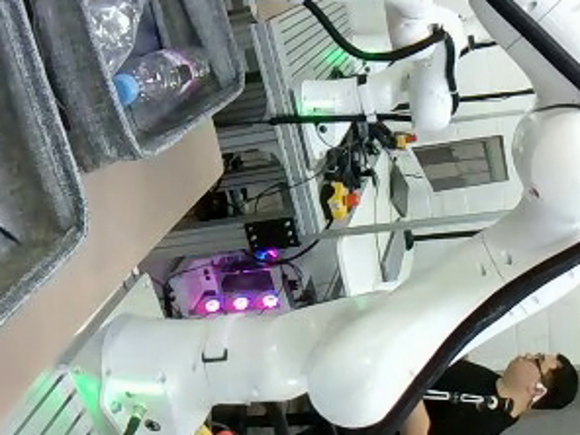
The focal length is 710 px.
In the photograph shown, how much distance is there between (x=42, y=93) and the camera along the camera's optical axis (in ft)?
1.655

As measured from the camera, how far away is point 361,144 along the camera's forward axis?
2.162 metres

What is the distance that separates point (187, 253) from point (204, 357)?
127.0 cm

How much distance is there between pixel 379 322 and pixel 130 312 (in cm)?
36.6

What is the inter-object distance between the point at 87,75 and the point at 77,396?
1.407 feet

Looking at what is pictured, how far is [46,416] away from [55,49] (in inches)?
16.78

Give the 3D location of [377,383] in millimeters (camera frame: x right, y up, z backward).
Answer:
(95, -180, -759)

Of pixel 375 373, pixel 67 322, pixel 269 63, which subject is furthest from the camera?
pixel 269 63

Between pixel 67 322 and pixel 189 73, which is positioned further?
pixel 189 73

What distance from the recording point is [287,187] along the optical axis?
1984 mm

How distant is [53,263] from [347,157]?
63.27 inches

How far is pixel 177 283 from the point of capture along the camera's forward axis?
8.586ft

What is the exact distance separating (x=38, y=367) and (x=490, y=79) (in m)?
3.146

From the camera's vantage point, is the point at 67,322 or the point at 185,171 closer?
the point at 67,322

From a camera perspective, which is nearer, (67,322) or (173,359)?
(67,322)

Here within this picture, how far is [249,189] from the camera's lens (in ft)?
7.308

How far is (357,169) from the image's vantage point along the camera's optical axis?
2098 mm

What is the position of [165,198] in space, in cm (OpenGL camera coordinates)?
(-14.5, 2.3, -82.5)

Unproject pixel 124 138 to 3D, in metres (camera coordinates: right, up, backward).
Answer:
(-0.143, 0.071, -0.608)

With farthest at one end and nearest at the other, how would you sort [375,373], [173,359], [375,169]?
[375,169] → [173,359] → [375,373]

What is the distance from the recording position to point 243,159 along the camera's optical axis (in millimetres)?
2141

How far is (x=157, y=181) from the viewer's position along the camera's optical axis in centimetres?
81.0

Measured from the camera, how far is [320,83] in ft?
6.406
